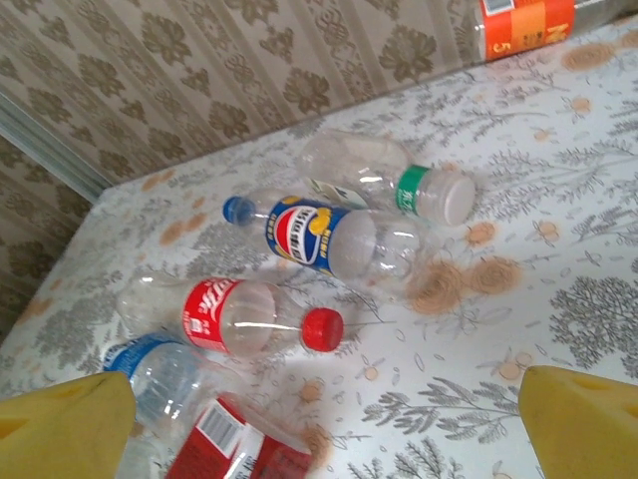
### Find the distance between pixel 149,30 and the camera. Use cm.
Around 49.8 cm.

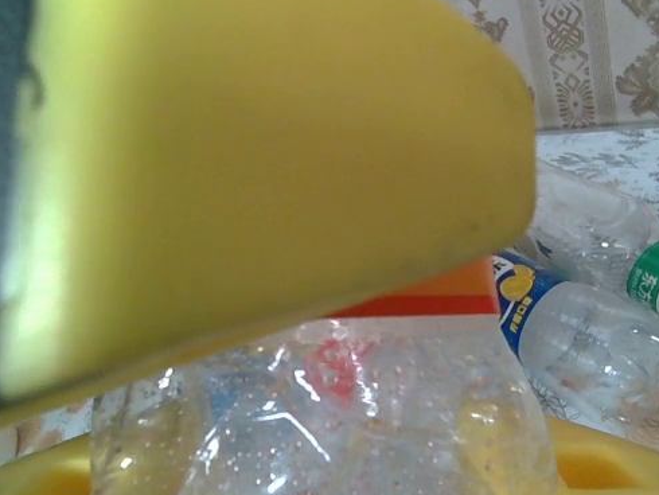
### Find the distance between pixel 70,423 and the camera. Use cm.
Around 46.8 cm.

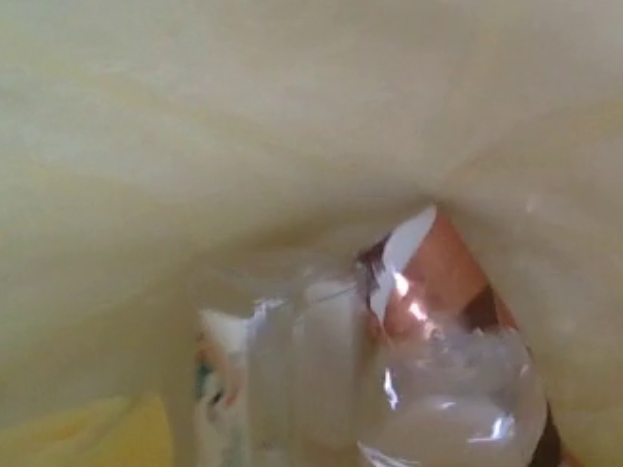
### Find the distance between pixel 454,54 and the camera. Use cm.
Around 17.0 cm.

